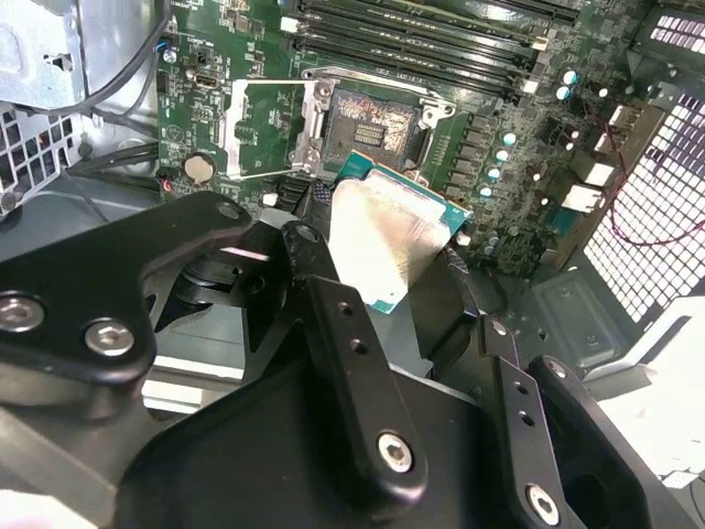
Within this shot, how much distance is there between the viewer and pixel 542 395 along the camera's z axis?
0.348 ft

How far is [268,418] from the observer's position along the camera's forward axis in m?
0.066

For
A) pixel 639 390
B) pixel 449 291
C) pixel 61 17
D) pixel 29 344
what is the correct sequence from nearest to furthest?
pixel 29 344
pixel 449 291
pixel 61 17
pixel 639 390

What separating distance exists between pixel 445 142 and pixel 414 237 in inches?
6.98

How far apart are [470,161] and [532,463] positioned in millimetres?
262

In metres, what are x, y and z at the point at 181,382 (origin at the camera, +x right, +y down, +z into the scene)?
(-0.088, 0.062, 0.226)

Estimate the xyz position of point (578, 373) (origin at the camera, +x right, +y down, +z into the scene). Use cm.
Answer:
(13.1, 6.3, 24.9)

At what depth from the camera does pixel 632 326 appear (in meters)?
0.249

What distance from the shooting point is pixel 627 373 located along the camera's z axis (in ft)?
0.773

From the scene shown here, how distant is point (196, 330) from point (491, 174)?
218mm

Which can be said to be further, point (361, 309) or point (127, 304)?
point (361, 309)

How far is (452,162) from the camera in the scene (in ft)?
1.013

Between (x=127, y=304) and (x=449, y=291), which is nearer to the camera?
(x=127, y=304)

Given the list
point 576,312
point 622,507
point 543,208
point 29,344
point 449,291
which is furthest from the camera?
point 543,208

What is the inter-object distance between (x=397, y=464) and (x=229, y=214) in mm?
67

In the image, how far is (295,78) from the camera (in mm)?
279

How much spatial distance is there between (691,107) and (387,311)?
0.214m

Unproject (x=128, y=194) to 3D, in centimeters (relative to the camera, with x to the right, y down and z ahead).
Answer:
(-17.2, -5.3, 33.7)

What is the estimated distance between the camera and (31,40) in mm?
195

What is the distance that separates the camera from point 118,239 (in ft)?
0.255

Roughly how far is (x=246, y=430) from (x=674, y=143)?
28.3 cm

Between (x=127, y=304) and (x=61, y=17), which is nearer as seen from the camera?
(x=127, y=304)

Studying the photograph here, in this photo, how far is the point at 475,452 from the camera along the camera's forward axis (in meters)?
0.078
